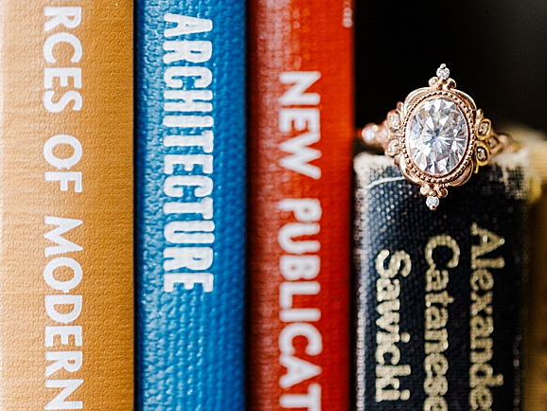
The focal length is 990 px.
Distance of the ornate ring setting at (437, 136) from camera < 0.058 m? No
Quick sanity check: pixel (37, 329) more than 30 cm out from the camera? No
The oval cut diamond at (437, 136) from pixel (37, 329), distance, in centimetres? 5.3 cm
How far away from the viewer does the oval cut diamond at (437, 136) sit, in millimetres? 121 mm
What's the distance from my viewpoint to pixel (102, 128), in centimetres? 11.9 cm
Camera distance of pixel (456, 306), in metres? 0.120 m
